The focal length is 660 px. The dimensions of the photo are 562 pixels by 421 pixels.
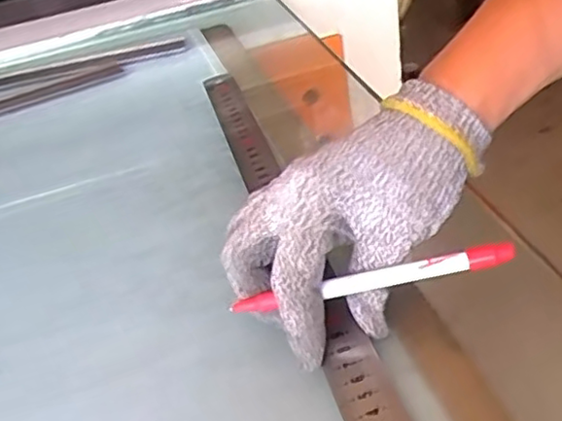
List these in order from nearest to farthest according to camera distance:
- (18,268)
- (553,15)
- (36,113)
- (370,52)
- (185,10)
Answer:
(553,15) → (18,268) → (36,113) → (185,10) → (370,52)

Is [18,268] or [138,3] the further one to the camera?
[138,3]

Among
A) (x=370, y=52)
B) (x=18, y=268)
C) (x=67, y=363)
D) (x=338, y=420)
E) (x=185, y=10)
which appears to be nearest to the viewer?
(x=338, y=420)

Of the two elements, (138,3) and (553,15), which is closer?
(553,15)

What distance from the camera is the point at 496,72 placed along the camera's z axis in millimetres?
318

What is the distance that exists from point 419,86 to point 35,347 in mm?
248

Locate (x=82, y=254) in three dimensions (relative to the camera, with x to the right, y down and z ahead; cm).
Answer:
(-12.5, 2.8, 42.6)

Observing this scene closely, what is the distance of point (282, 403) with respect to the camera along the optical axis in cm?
30.6

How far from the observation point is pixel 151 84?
65.5 cm

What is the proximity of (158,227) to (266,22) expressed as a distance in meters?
0.468

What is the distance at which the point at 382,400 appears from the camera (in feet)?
0.943

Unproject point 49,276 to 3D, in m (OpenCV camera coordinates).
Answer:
(-0.141, 0.041, 0.410)

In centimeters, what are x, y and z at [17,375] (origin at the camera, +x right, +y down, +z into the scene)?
(-13.9, 8.7, 35.2)

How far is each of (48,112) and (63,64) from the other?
8.9 centimetres

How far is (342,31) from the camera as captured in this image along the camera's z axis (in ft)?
2.827

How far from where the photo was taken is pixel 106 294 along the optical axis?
39.6 centimetres

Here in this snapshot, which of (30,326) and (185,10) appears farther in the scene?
(185,10)

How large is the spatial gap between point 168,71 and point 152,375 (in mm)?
397

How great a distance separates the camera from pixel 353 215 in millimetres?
305

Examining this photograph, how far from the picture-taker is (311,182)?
0.298 m

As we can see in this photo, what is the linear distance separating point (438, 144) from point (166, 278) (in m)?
0.179

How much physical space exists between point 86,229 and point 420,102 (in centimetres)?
24.8

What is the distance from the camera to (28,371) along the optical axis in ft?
1.161
